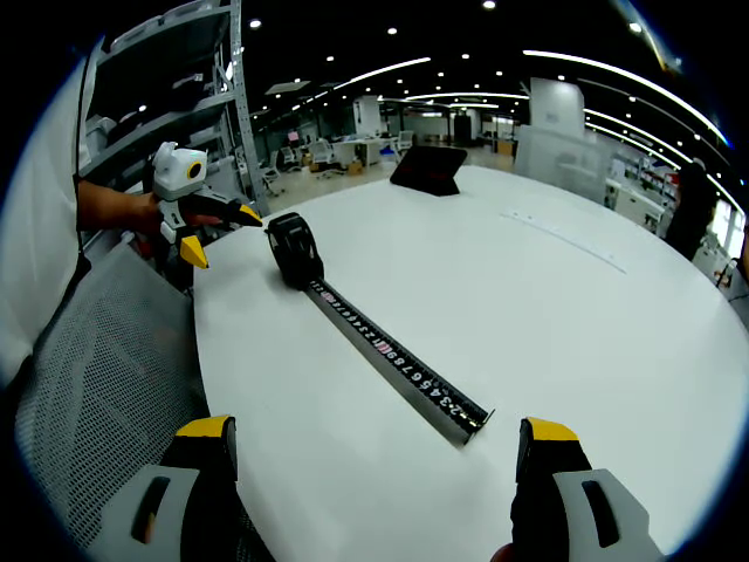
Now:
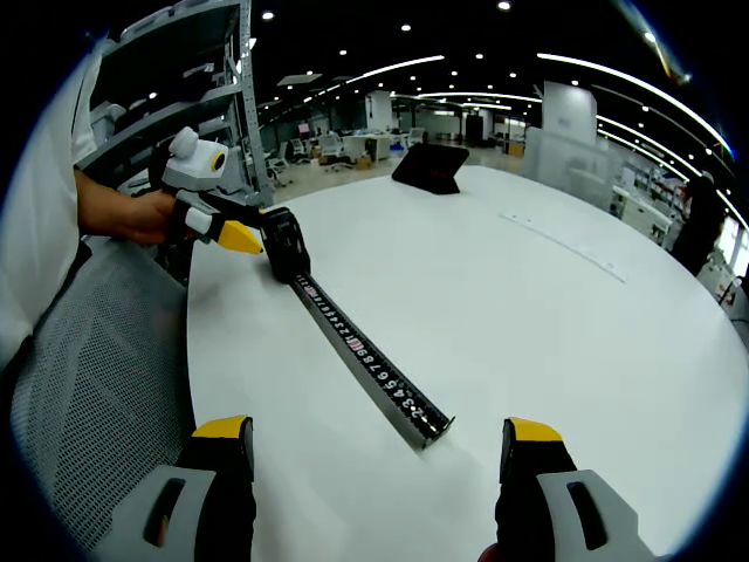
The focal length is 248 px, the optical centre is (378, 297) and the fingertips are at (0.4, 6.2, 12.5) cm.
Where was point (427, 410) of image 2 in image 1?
[465, 407]
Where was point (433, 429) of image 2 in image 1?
[472, 423]
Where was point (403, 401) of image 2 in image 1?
[440, 399]
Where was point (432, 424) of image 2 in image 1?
[471, 419]
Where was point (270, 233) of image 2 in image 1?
[282, 239]
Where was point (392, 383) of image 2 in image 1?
[427, 383]
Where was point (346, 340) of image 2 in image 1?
[374, 343]
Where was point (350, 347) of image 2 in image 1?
[379, 350]
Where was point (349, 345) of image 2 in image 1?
[377, 349]
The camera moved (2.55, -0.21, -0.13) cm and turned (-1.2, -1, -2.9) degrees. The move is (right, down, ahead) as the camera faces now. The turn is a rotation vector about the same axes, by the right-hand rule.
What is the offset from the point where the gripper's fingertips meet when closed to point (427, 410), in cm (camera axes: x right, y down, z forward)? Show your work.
Match in image 1: (465, 407)
Lens distortion: too large to triangulate
Depth ~ 15.6 cm
Right of the camera ~ 3.4 cm
Down from the camera ~ 7.8 cm
From the fingertips = (right, down, depth) - fingertips = (3.4, 7.8, 15.6) - (0.4, 6.2, 12.5) = (3.0, 1.6, 3.1) cm
Is that point where the fingertips would close? no
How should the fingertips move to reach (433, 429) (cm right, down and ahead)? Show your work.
Match in image 1: (472, 423)
Lens distortion: too large to triangulate
Depth ~ 14.5 cm
Right of the camera ~ 3.7 cm
Down from the camera ~ 8.7 cm
From the fingertips = (right, down, depth) - fingertips = (3.7, 8.7, 14.5) - (0.4, 6.2, 12.5) = (3.3, 2.5, 2.0) cm
Is that point where the fingertips would close? no
